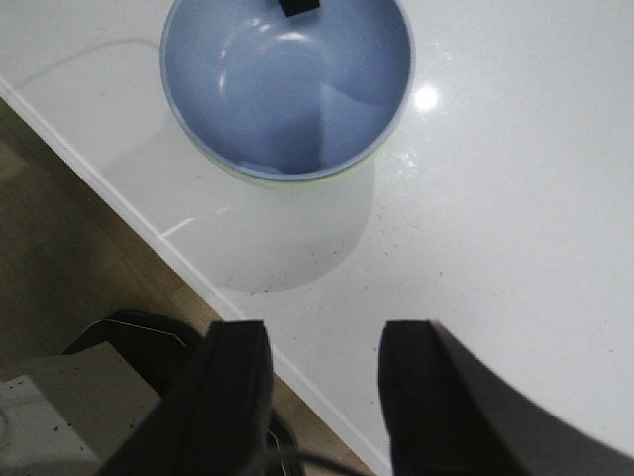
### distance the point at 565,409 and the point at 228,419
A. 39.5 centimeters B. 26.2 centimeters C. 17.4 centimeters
B

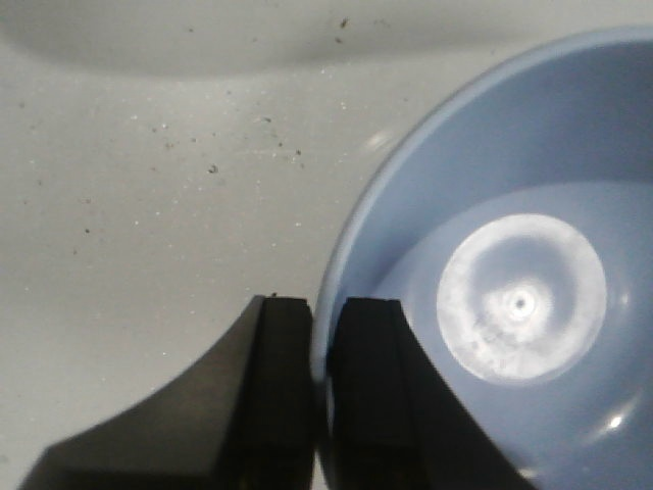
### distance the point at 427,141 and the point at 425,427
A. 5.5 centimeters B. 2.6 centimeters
A

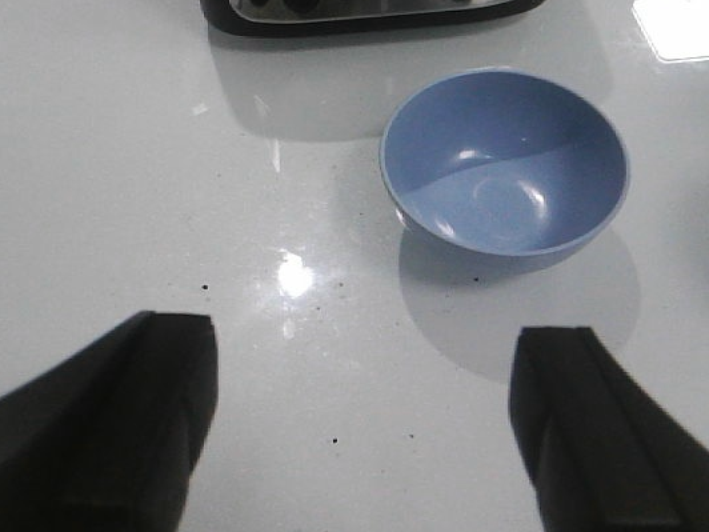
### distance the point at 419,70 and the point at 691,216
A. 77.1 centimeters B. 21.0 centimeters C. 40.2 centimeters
B

